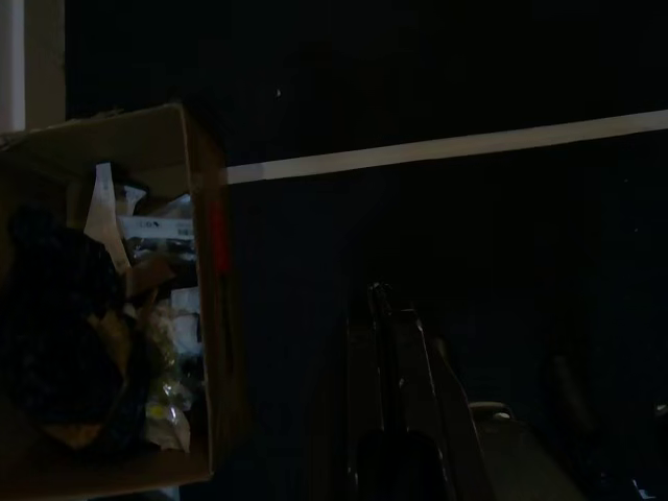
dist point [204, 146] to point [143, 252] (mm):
157
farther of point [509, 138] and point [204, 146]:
point [509, 138]
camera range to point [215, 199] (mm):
534
